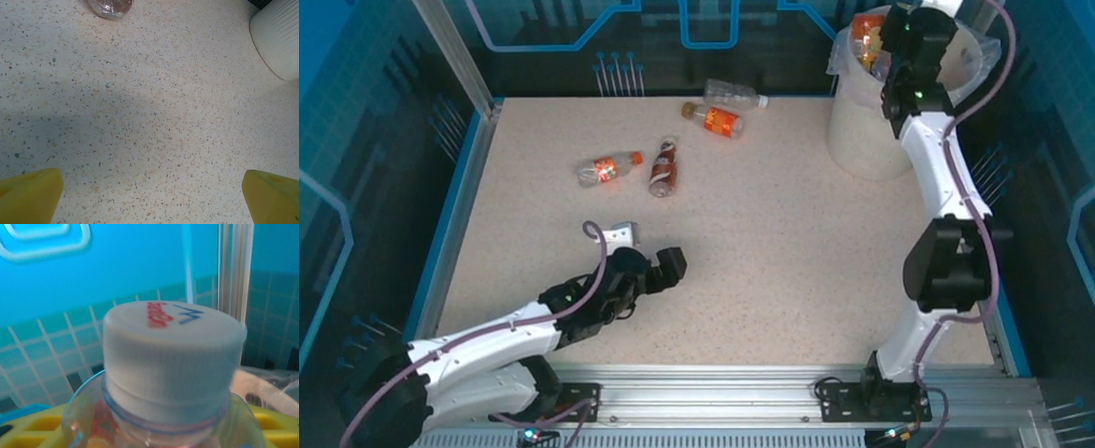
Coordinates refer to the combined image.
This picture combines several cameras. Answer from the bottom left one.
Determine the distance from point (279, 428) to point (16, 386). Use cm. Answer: 34.4
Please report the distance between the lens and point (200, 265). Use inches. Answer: 12.3
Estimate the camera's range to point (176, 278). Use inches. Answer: 12.1
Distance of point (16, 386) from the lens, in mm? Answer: 286
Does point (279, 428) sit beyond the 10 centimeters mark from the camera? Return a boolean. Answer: False
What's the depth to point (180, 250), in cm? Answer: 29.0
